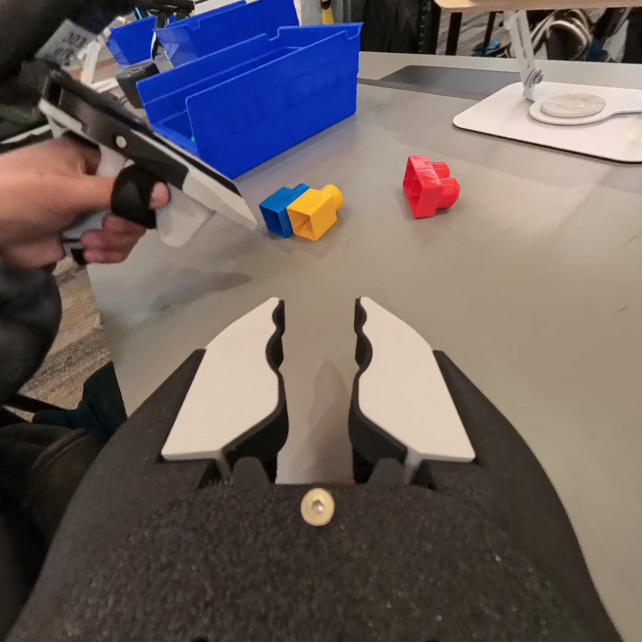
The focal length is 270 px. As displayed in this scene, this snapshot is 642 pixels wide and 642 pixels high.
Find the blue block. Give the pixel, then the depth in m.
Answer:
[278,212], 0.265 m

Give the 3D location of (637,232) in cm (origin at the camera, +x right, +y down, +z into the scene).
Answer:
(25.0, -7.0, 21.3)

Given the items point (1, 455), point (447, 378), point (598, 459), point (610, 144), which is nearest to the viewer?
point (447, 378)

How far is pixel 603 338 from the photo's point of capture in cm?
17.0

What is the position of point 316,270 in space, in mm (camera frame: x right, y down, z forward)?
(-5, -48, 253)

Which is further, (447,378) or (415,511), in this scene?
(447,378)

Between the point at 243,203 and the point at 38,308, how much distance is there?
0.197 meters

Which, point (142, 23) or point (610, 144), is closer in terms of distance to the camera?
point (610, 144)

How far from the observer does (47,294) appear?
0.230 meters

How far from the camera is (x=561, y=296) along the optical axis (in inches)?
7.57

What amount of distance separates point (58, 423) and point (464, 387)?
0.479 meters

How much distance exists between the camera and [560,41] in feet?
4.676

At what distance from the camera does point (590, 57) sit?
1481 mm

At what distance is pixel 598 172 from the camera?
0.863 ft

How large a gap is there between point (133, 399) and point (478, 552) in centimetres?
23.3

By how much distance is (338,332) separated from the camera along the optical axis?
0.207m

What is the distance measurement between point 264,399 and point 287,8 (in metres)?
0.955

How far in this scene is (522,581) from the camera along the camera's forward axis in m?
0.041
